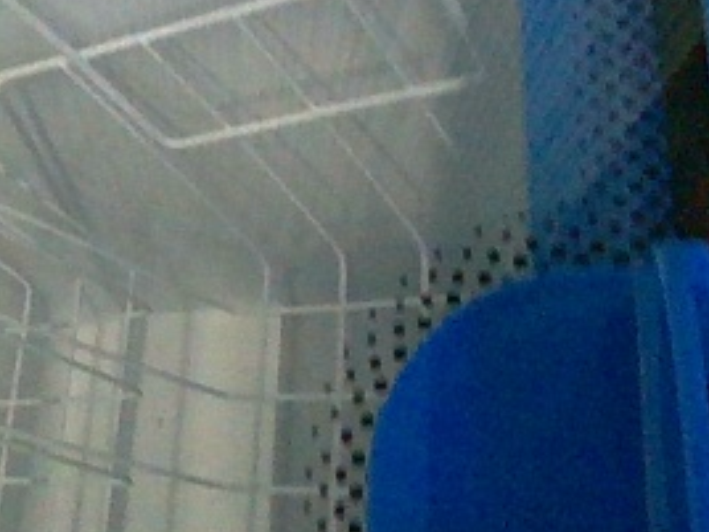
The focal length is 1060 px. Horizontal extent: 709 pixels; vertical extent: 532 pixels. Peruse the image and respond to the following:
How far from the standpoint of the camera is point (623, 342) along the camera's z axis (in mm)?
113

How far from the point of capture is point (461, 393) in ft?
0.387

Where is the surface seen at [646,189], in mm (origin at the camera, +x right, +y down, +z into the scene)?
(32, -9, 125)

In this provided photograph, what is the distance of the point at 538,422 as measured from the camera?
0.113 meters

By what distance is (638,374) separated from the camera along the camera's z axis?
110 mm

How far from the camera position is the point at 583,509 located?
0.107 meters

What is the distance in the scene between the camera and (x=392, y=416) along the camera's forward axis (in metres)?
0.121

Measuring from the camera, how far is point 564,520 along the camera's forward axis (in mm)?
108

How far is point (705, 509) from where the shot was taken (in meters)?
0.098

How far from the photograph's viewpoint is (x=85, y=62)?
1.246 feet
